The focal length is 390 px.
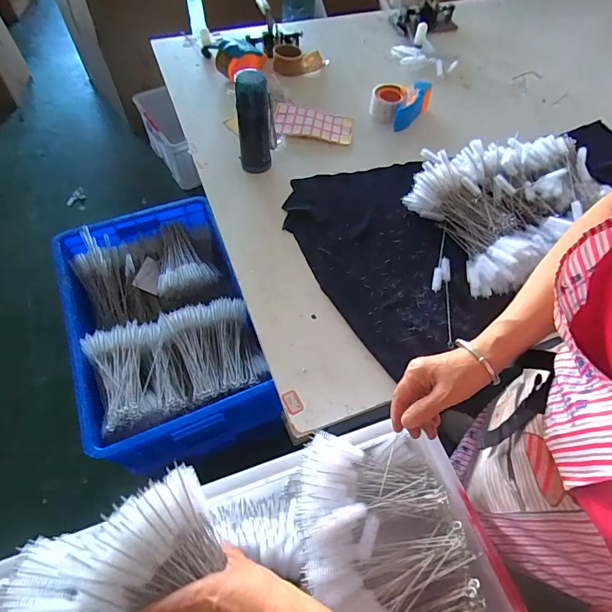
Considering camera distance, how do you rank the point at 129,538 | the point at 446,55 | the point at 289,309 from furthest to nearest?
the point at 446,55 > the point at 289,309 > the point at 129,538

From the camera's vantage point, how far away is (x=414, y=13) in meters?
1.203

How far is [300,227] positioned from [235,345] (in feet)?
1.037

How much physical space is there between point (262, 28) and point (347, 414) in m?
1.204

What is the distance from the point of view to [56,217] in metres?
1.798

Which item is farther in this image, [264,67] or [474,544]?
[264,67]

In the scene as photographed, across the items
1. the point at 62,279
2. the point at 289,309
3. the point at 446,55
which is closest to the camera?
the point at 289,309

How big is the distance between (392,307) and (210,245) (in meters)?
0.593

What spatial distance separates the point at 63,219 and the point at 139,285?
1.078 meters

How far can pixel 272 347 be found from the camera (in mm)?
665

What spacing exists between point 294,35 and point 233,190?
63.7 centimetres

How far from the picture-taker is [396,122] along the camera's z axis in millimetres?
942

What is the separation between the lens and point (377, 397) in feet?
2.038

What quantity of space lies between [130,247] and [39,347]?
638 mm

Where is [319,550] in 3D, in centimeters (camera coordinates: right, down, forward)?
(1.5, 27.5, 43.9)

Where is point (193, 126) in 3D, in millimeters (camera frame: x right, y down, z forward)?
(-293, -470, 1019)

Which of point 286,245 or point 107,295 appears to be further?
point 107,295

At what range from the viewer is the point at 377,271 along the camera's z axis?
757 millimetres

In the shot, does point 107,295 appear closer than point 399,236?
No

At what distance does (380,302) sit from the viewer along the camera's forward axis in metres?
0.721

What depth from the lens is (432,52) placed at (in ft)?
3.734

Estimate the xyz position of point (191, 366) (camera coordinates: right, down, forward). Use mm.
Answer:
(-252, 134, 856)

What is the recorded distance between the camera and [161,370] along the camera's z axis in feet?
2.885
